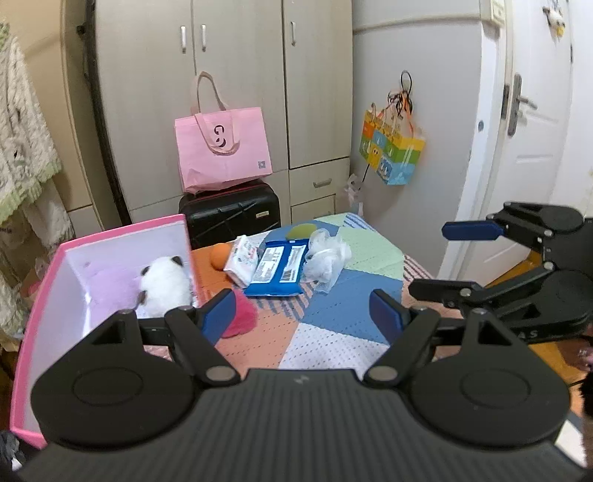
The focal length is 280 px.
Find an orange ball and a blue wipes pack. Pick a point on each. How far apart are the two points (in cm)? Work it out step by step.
Orange ball: at (219, 253), depth ≈ 41.9 cm
Blue wipes pack: at (277, 277), depth ≈ 38.6 cm
Gap across the image ≈ 9.8 cm
Depth gap = 41.9 - 38.6 = 3.3 cm
Straight-line distance = √(gap across the image² + depth gap²) = √(9.8² + 3.3²) = 10.3 cm
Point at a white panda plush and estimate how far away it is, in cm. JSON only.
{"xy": [165, 285], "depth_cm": 31.3}
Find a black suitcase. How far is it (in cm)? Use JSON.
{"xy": [217, 216], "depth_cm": 90.9}
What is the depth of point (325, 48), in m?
1.018
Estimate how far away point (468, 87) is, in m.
0.662
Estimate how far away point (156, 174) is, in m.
0.938
